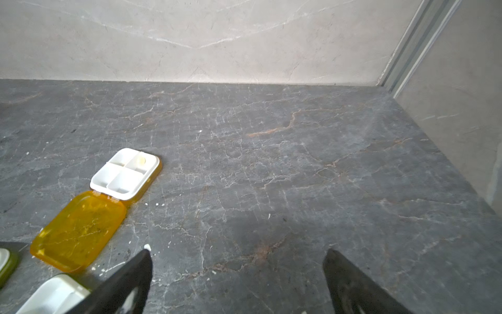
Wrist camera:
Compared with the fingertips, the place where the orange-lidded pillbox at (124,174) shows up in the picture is higher.
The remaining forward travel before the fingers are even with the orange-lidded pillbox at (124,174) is 12.6 centimeters.
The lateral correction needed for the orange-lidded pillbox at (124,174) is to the left.
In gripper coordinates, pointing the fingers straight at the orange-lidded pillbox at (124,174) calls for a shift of 15.0 centimeters to the left and 2.9 centimeters down.
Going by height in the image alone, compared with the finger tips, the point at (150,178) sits higher.
